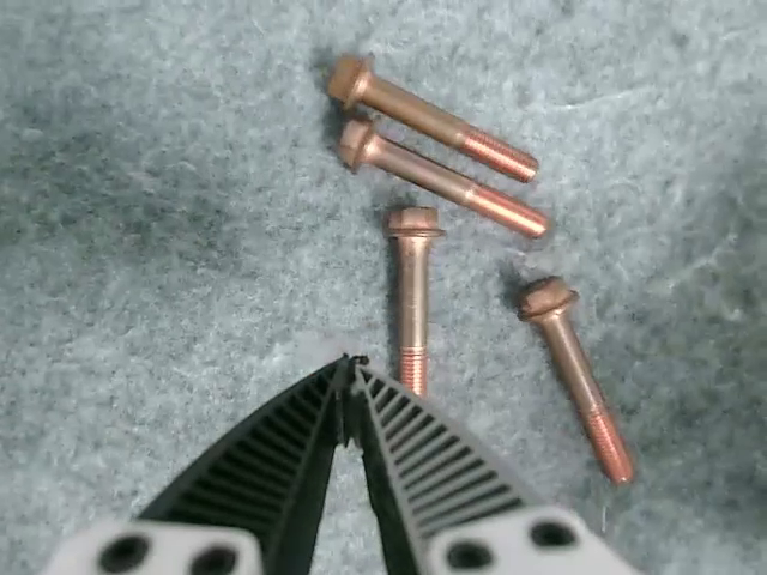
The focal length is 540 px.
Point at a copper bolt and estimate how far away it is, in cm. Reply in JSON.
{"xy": [352, 84], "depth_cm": 17.4}
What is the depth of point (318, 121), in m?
0.186
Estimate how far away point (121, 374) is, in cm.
18.3
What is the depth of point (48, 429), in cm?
18.2
